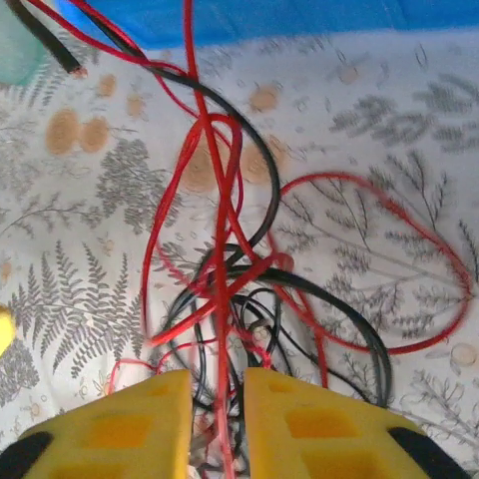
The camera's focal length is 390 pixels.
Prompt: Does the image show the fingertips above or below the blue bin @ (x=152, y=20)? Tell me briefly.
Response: The fingertips appear below the blue bin @ (x=152, y=20) in the image.

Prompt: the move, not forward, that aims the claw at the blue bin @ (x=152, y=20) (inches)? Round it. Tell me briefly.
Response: Adjust 1in to the left and 4in up.

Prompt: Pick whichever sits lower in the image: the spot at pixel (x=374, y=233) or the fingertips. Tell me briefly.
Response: The fingertips are lower in the image.

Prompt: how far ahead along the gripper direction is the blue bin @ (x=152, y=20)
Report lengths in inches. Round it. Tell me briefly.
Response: About 7in.

